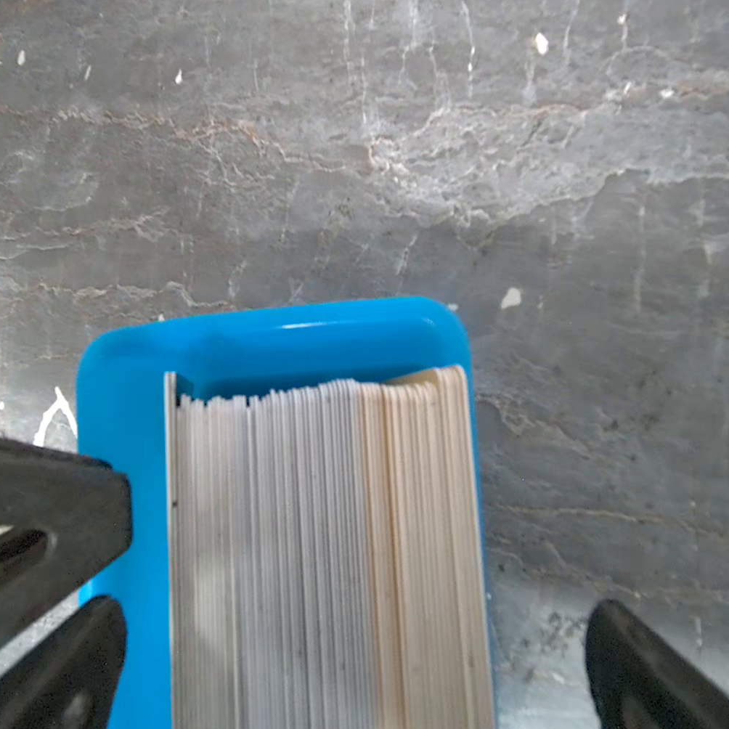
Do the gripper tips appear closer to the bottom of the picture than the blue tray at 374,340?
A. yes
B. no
A. yes
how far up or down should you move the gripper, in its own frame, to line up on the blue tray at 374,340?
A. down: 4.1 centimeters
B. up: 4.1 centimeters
B. up: 4.1 centimeters
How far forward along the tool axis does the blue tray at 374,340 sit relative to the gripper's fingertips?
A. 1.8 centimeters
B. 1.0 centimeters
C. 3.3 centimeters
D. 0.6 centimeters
C. 3.3 centimeters
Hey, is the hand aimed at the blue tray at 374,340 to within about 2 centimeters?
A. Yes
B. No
B. No
